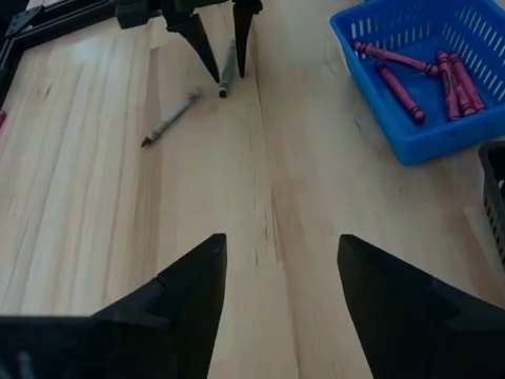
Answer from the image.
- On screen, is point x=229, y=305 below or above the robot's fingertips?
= below
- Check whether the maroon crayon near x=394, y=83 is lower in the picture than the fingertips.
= no
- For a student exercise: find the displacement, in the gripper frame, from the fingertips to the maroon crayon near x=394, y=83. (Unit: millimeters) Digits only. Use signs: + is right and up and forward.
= [115, 43, 227]
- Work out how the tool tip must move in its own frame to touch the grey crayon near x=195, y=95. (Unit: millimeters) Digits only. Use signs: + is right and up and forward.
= [-80, 26, 311]
